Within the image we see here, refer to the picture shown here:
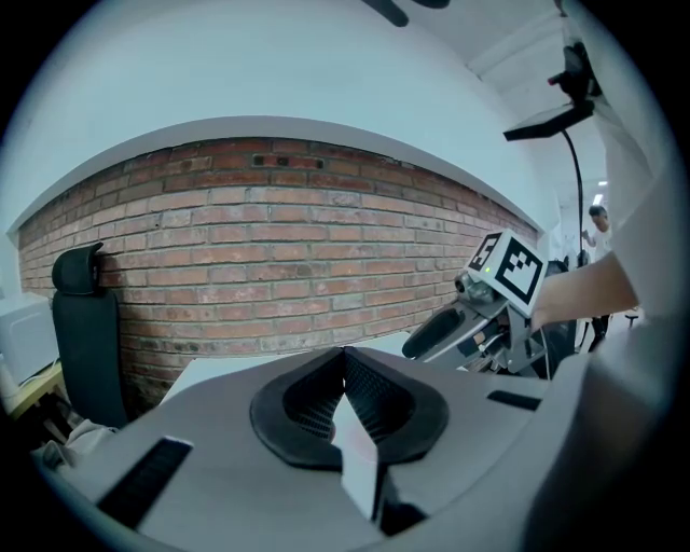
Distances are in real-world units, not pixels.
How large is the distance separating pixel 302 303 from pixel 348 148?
56.6 centimetres

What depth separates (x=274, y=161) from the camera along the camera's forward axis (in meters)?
0.43

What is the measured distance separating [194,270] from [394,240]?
2.235ft

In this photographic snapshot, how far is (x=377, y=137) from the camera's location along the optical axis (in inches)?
15.71

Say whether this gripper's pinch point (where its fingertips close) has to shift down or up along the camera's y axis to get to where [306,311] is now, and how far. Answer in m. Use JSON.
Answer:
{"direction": "down", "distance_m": 0.070}

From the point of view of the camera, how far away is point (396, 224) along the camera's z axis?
593 mm

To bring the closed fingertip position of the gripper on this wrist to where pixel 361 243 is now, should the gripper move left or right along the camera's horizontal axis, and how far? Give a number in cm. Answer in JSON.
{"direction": "right", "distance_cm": 5.6}

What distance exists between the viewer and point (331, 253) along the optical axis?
522 millimetres

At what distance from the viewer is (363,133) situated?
38.2 centimetres

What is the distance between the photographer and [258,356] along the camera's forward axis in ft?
1.55

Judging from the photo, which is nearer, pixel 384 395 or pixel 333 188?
pixel 384 395

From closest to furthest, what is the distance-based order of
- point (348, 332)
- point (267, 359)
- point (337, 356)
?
point (337, 356), point (267, 359), point (348, 332)

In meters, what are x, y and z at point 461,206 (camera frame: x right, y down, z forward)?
(0.638, -0.359, 0.725)

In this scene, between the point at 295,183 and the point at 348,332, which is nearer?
the point at 295,183

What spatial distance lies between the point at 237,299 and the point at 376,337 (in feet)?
1.70

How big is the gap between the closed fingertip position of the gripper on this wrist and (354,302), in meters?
0.46

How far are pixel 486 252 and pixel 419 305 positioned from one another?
0.58m

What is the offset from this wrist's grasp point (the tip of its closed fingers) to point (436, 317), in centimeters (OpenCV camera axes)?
(13.2, 1.3, 11.1)

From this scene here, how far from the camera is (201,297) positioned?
40.1 cm

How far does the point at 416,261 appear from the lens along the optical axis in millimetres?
641

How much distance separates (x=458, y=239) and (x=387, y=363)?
0.90 m

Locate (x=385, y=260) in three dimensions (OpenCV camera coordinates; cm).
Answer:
(15.7, -4.8, 59.1)

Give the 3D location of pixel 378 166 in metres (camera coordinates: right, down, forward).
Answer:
(0.135, -0.405, 0.545)

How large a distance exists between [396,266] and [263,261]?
467 mm

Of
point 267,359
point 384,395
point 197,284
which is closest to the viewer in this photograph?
point 384,395

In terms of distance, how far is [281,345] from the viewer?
49.6 centimetres

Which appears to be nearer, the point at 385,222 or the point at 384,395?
the point at 384,395
